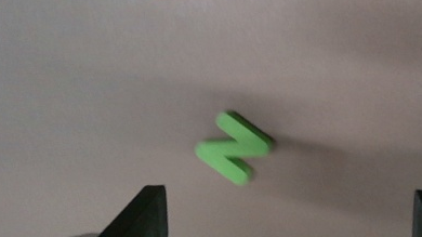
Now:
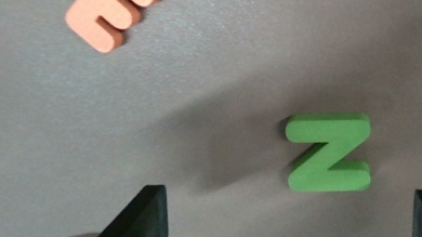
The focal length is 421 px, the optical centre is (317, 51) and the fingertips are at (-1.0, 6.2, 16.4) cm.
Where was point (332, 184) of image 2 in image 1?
[221, 167]
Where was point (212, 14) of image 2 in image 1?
[228, 18]
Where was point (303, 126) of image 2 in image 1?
[229, 120]
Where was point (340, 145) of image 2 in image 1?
[241, 147]
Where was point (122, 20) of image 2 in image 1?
out of view
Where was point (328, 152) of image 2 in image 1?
[232, 146]
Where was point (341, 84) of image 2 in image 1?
[274, 110]
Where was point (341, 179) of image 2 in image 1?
[228, 167]
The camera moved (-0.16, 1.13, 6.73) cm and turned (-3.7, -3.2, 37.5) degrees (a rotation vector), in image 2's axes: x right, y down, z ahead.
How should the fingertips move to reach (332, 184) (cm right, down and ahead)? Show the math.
In image 1: (221, 167)
Lens distortion: small
Without the rotation = (221, 167) rotated by (3.7, 3.2, -37.5) degrees = (325, 166)
Parallax in y = 166 - 184 = -18 px
Pixels from centre = 166 - 51 = 115 px
Depth = (focal length × move down - pixels from centre × move ahead) / parallax = (421 × 1.13 - 115 × 6.73) / (-18) = (475.73 - 773.95) / (-18) = -298.22 / (-18) = 16.6 cm
Right of the camera = (x - centre x) × depth / focal length = (332 - 317) × 16.6 / 421 = 0.6 cm
Down from the camera = (y - centre y) × depth / focal length = (184 - 51) × 16.6 / 421 = 5.2 cm
Offset = (right, down, depth) - fingertips = (0.6, 5.2, 16.6) - (-1.0, 6.2, 16.4) = (1.6, -1.0, 0.2) cm
Between the fingers? yes
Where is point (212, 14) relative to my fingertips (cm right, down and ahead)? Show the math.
In image 1: (228, 18)
Lens distortion: small
Without the rotation = (228, 18) rotated by (3.7, 3.2, -37.5) degrees = (240, 46)
Parallax in y = 46 - 14 = 32 px
Pixels from centre = 46 - 51 = -5 px
Depth = (focal length × move down - pixels from centre × move ahead) / parallax = (421 × 1.13 - (-5) × 6.73) / 32 = (475.73 - (-33.65)) / 32 = 509.38 / 32 = 15.9 cm
Right of the camera = (x - centre x) × depth / focal length = (212 - 317) × 15.9 / 421 = -4.0 cm
Down from the camera = (y - centre y) × depth / focal length = (14 - 51) × 15.9 / 421 = -1.4 cm
Offset = (right, down, depth) - fingertips = (-4.0, -1.4, 15.9) - (-1.0, 6.2, 16.4) = (-3.0, -7.6, -0.5) cm
Between the fingers? no
